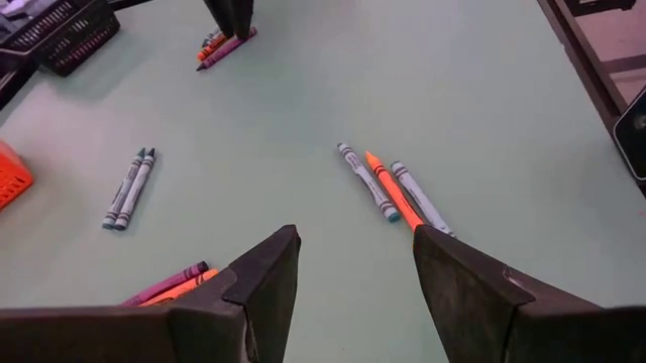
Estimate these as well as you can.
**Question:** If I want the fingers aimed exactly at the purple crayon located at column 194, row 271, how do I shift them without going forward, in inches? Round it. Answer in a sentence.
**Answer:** For the TCP to aim directly at the purple crayon located at column 194, row 271, the required in-plane correction is 4 in to the left and 3 in down.

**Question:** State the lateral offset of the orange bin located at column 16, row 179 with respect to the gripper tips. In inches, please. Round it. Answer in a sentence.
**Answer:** The arm's lateral step to align the jaws with the orange bin is 14 in to the left.

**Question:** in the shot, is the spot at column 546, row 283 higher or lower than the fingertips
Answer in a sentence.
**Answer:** The spot at column 546, row 283 is lower in the shot.

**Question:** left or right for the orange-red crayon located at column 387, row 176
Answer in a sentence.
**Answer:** To bring the tool in line with the orange-red crayon located at column 387, row 176, nudge it right.

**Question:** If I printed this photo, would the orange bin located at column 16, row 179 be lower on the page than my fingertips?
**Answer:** No.

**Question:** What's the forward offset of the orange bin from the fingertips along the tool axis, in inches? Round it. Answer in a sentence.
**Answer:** The approach depth from the fingertips to the orange bin is about 9 in.

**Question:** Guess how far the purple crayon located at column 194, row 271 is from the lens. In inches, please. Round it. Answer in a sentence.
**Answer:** From the lens, the purple crayon located at column 194, row 271 is about 9 in away.

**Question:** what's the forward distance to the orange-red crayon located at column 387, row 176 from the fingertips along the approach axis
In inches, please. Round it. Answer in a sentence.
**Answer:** Along the gripper's pointing direction, the orange-red crayon located at column 387, row 176 lies ahead of the fingertips by 5 in.

